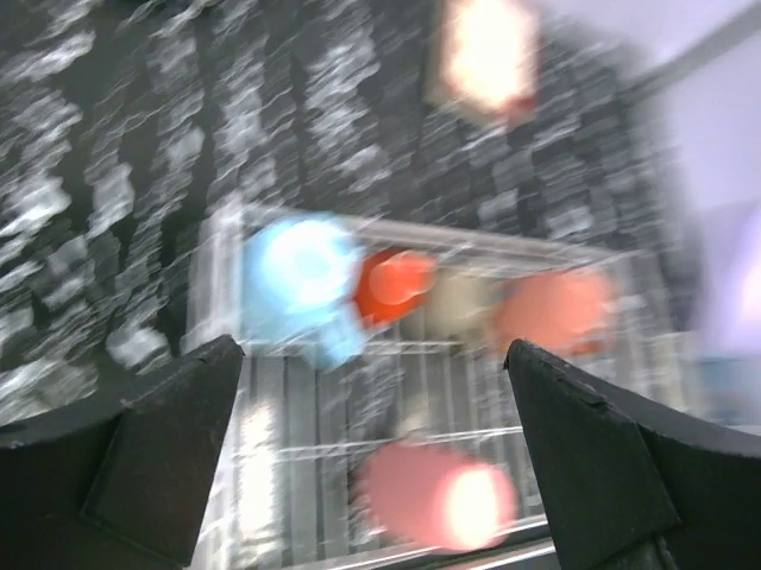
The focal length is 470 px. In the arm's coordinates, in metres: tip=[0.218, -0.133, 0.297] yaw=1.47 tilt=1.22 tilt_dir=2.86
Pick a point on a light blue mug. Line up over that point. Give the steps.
Light blue mug: at (302, 264)
Where the gripper would land: (227, 403)
Gap right in the image ≈ 0.013 m
Gap up in the image ≈ 0.079 m
Image right, in the arm's axes = (cos(yaw), sin(yaw)) = (cos(1.47), sin(1.47)) = (0.101, 0.995)
Image up, in the arm's axes = (-sin(yaw), cos(yaw)) = (-0.995, 0.101)
Move = gap right * image right + gap up * image up = 0.013 * (0.101, 0.995) + 0.079 * (-0.995, 0.101) = (-0.077, 0.021) m
New position = tip + move = (0.218, -0.133) + (-0.077, 0.021) = (0.141, -0.112) m
Distance to move = sqrt((-0.077)^2 + 0.021^2) = 0.080 m
Lined up before the move (within 0.02 m)? 0.080 >= 0.02, so no
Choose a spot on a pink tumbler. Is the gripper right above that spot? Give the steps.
Pink tumbler: at (434, 498)
Where the gripper would land: (227, 403)
Gap right in the image ≈ 0.112 m
Gap up in the image ≈ -0.064 m
Image right, in the arm's axes = (cos(yaw), sin(yaw)) = (cos(1.47), sin(1.47)) = (0.101, 0.995)
Image up, in the arm's axes = (-sin(yaw), cos(yaw)) = (-0.995, 0.101)
Move = gap right * image right + gap up * image up = 0.112 * (0.101, 0.995) + (-0.064) * (-0.995, 0.101) = (0.075, 0.105) m
New position = tip + move = (0.218, -0.133) + (0.075, 0.105) = (0.293, -0.028) m
Distance to move = sqrt(0.075^2 + 0.105^2) = 0.129 m
Lined up (within 0.02 m)? 0.129 >= 0.02, so no
